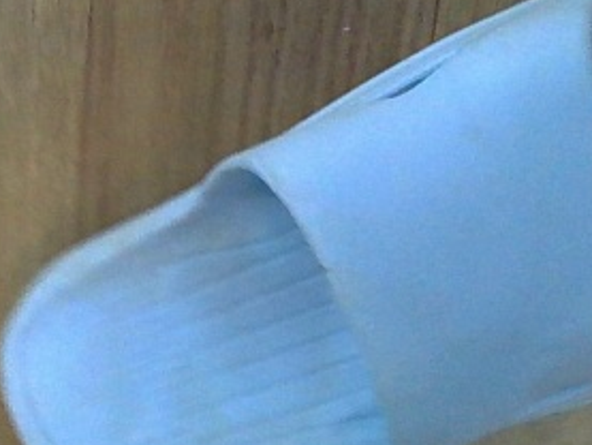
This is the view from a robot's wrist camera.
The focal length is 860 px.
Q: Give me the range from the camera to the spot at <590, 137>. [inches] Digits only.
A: 7.0
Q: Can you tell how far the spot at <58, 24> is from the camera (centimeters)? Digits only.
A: 25.6
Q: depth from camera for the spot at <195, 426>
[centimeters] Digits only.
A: 24.9
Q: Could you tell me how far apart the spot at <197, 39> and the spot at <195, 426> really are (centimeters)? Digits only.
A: 11.2
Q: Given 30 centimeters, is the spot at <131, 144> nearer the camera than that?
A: yes
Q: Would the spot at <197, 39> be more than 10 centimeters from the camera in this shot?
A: yes
